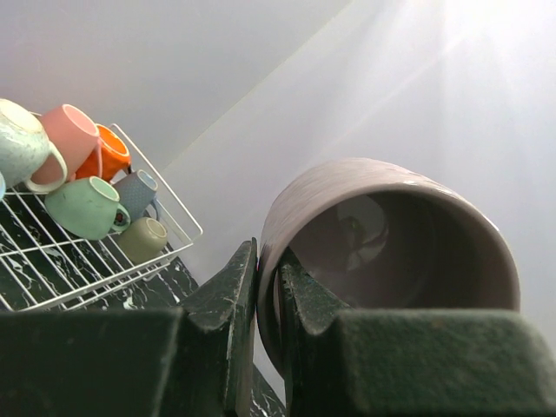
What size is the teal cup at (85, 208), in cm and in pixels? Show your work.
Actual size: about 8.7 cm
Edges: (72, 181), (100, 238)
Apparent size = sqrt((100 - 72)^2 + (238 - 181)^2) = 64 px
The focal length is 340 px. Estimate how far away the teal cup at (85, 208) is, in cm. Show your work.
Depth = focal length * actual size / apparent size = 340 * 8.7 / 64 = 46.2 cm
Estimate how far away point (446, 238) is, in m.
0.156
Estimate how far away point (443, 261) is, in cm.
16.1
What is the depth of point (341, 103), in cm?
75.6
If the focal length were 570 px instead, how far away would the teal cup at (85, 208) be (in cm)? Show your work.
Depth = focal length * actual size / apparent size = 570 * 8.7 / 64 = 77.5 cm
